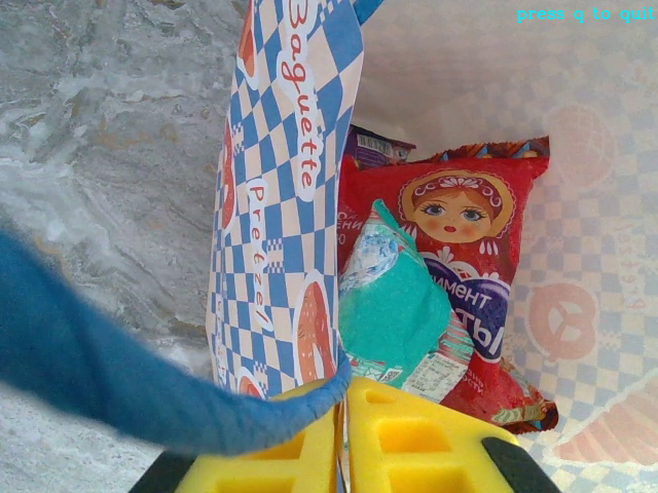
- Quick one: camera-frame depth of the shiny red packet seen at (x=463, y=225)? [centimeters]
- 23.8 cm.
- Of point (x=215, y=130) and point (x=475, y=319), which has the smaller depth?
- Point (x=475, y=319).
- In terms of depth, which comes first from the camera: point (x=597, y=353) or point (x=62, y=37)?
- Point (x=597, y=353).
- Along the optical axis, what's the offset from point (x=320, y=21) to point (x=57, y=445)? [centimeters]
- 18.4 cm.
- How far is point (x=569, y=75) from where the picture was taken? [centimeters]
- 23.2 cm.
